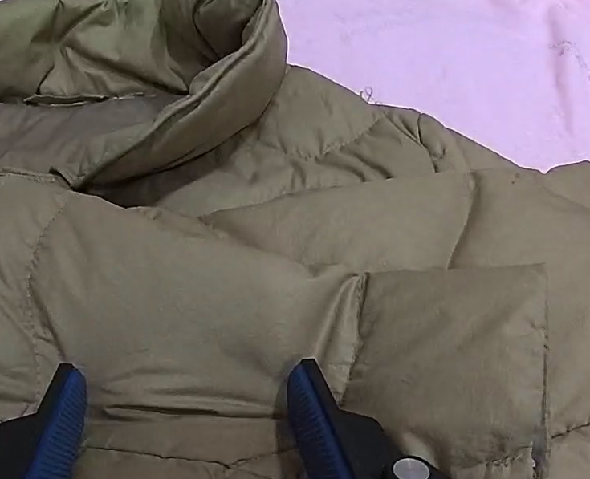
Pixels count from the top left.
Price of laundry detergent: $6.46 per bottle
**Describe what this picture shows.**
A quilted, puffy garment lies folded on a light surface, with two gripper fingers reaching in from the bottom edge.

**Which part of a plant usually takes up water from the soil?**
The roots

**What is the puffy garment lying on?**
A pink cloth or sheet

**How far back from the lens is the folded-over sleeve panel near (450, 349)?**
4.3 inches.

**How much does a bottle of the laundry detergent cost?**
A bottle of the laundry detergent costs $6.46.

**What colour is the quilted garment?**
The quilted garment is olive brown.

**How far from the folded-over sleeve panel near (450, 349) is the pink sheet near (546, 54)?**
12.8 inches.

